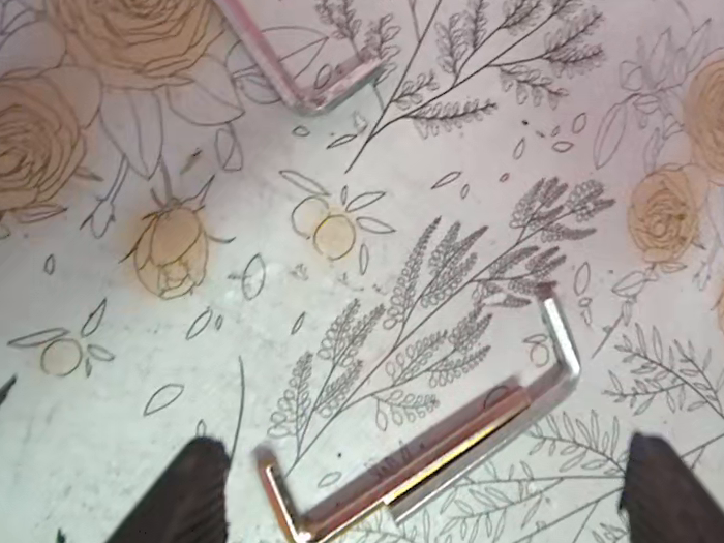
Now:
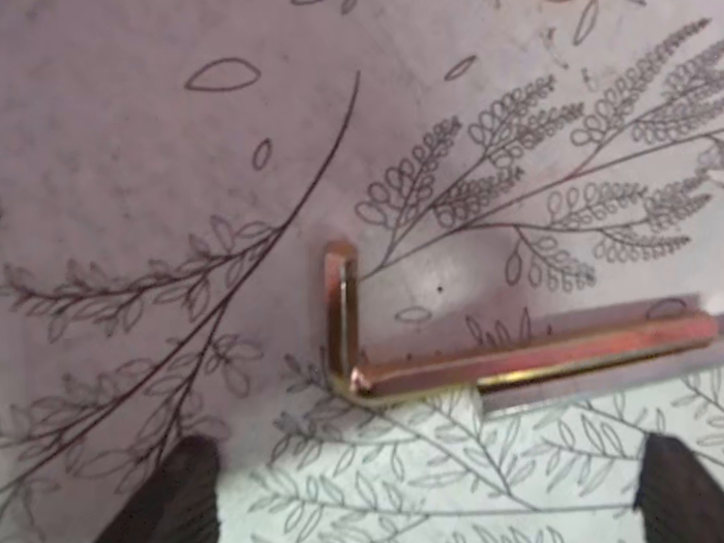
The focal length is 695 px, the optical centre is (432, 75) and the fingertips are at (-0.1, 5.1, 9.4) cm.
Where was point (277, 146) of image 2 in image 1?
[208, 421]
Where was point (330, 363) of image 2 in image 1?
[286, 533]
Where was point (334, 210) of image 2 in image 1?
[255, 440]
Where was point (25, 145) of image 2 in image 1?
[67, 491]
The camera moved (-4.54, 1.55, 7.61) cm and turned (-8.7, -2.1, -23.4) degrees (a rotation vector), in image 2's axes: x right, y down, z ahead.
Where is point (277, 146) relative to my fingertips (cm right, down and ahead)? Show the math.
Match in image 1: (208, 421)
Lens distortion: small, but non-square pixels can throw off triangulation
Depth ~ 9.5 cm
Right of the camera = (x - centre x) * depth / focal length = (277 - 432) * 9.5 / 695 = -2.1 cm
Down from the camera = (y - centre y) * depth / focal length = (146 - 75) * 9.5 / 695 = 1.0 cm
Offset = (right, down, depth) - fingertips = (-2.1, 1.0, 9.5) - (-0.1, 5.1, 9.4) = (-2.0, -4.1, 0.1) cm
If I closed now, would that point be between the fingertips? no
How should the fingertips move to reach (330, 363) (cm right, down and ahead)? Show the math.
Match in image 1: (286, 533)
Lens distortion: small, but non-square pixels can throw off triangulation
Depth ~ 10.4 cm
Right of the camera ~ -1.5 cm
Down from the camera ~ 4.0 cm
Offset = (right, down, depth) - fingertips = (-1.5, 4.0, 10.4) - (-0.1, 5.1, 9.4) = (-1.4, -1.1, 1.0) cm
If I closed now, would that point be between the fingertips? maybe
